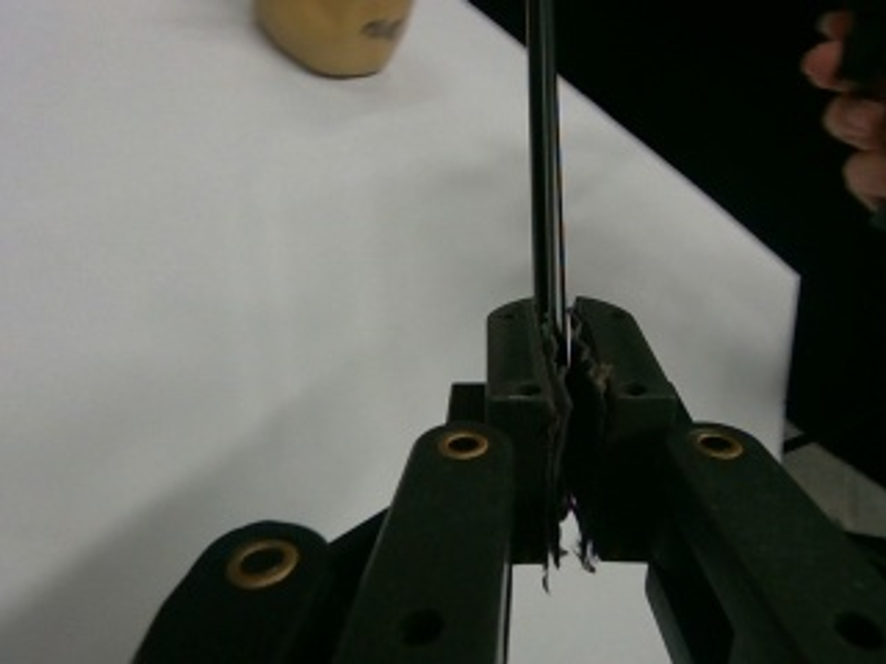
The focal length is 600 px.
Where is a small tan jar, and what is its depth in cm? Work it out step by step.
Position in the image: (341, 34)
Opposite edges: (272, 38), (400, 38)
Size in pixels = 400 − 272 = 128 px
Actual size ≈ 7.0 cm
Depth = focal length × actual size ÷ size in pixels = 600 × 7.0 ÷ 128 = 32.8 cm
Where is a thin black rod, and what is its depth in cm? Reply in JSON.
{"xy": [552, 264], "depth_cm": 11.4}
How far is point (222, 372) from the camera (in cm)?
18.8
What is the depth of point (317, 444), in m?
0.189
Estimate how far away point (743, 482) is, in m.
0.067
